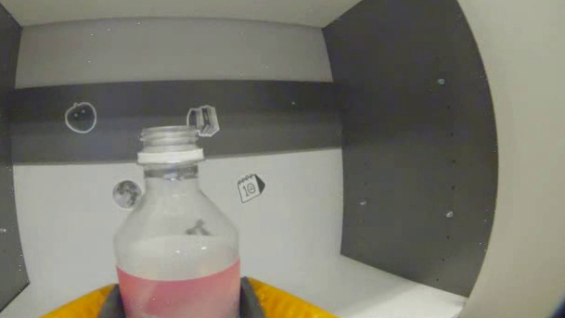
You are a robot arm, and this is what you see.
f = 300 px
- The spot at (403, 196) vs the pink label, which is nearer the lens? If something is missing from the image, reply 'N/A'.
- The pink label
